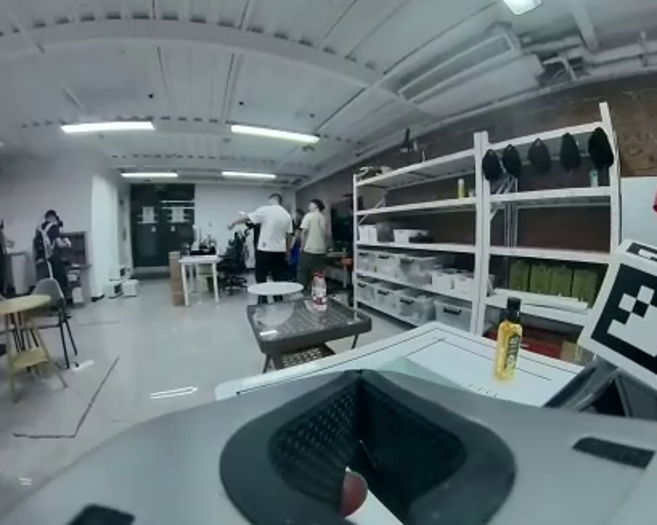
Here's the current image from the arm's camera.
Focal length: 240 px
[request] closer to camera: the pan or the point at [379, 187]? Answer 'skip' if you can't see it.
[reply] skip
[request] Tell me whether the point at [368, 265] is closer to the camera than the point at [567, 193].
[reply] No.
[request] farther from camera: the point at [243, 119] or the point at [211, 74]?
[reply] The point at [243, 119].
